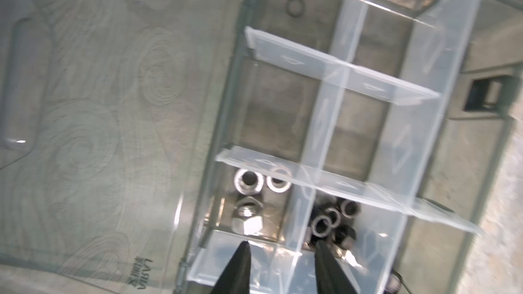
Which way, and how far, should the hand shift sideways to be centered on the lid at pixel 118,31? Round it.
5 in left

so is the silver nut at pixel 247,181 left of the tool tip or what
Yes

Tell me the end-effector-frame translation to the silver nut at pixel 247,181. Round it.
1 in left; 1 in down; 3 in forward

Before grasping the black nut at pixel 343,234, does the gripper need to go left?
No

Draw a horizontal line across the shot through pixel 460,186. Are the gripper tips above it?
No

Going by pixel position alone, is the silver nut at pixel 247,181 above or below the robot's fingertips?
Above

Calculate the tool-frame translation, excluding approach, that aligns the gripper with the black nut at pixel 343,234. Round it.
2 in right; 3 in down

